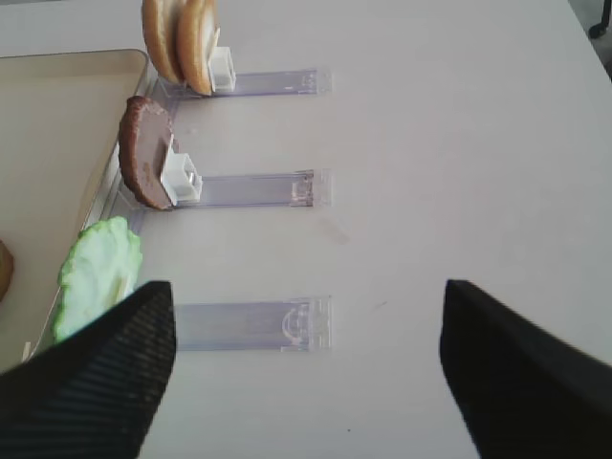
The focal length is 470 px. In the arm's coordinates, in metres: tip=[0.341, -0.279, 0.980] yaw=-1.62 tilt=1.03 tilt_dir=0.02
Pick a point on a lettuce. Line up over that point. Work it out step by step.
Lettuce: pixel (97, 273)
Going straight down, the gripper lands at: (338, 449)
Gap right in the image: about -0.131 m
Gap up in the image: about 0.081 m
Image right, in the arm's axes = (cos(yaw), sin(yaw)) = (cos(-1.62), sin(-1.62)) = (-0.049, -0.999)
Image up, in the arm's axes = (-sin(yaw), cos(yaw)) = (0.999, -0.049)
Move = gap right * image right + gap up * image up = -0.131 * (-0.049, -0.999) + 0.081 * (0.999, -0.049) = (0.087, 0.127) m
Target = tip + move = (0.341, -0.279) + (0.087, 0.127) = (0.428, -0.152) m
Distance to move = sqrt(0.087^2 + 0.127^2) = 0.154 m
Already lined up (within 0.02 m)? 0.154 >= 0.02, so no
